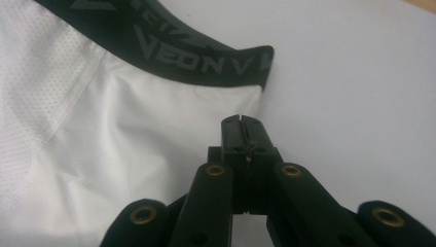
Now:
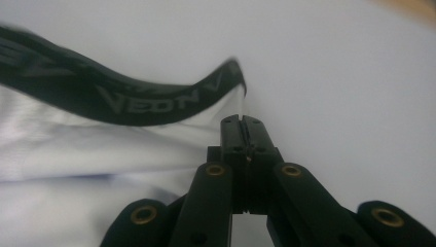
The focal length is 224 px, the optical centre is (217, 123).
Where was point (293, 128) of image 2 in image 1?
[368, 194]
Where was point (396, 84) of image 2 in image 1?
out of view
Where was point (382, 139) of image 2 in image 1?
out of view
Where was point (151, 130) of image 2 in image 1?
hidden
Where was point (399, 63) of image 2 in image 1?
out of view
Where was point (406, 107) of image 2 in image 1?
out of view
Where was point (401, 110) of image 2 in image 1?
out of view
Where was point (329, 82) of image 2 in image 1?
[406, 130]
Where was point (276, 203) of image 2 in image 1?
on the gripper
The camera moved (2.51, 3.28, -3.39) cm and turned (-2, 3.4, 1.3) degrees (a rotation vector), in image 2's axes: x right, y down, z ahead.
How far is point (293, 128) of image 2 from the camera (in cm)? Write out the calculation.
Same point in image 1: (368, 194)
Lens distortion: small
Corrected for the turn = (368, 194) rotated by (2, -3.4, -1.3) degrees = (349, 180)
Disparity in x = 349 - 293 = 56 px
Pixels from centre = 349 - 217 = 132 px
Depth = (focal length * move right - pixels from centre * move ahead) / disparity = (224 * 2.51 - 132 * (-3.39)) / 56 = (562.24 - (-447.48)) / 56 = 1009.72 / 56 = 18.0 cm
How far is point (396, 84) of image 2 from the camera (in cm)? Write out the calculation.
Same point in image 1: out of view, so can't triangulate
Depth by eye ≈ 21.2 cm
